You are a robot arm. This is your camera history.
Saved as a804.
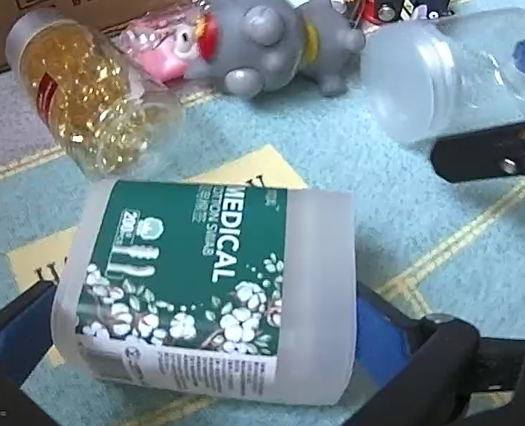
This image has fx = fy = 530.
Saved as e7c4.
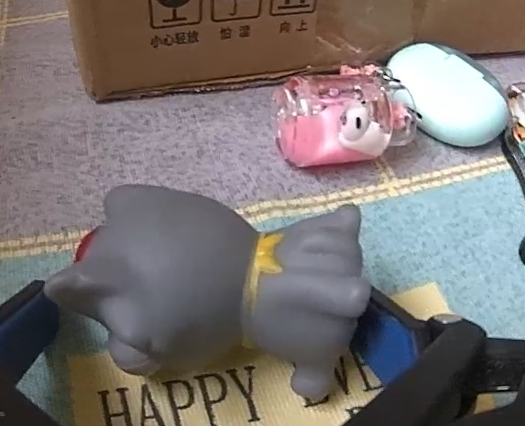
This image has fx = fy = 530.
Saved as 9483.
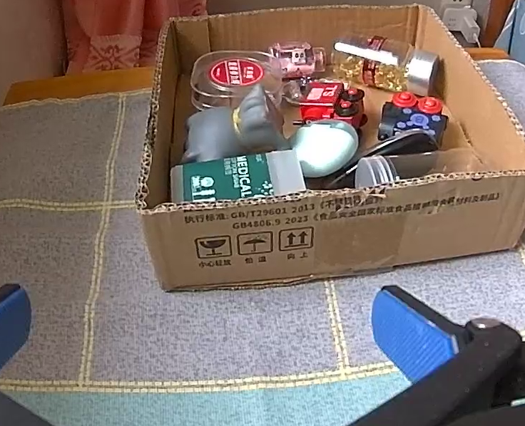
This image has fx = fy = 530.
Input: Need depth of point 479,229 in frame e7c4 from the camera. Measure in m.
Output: 0.191
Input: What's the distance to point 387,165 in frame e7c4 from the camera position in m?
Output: 0.207
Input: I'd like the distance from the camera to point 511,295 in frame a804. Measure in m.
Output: 0.195
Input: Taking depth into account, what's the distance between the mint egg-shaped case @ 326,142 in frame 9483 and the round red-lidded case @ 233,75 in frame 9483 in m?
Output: 0.106
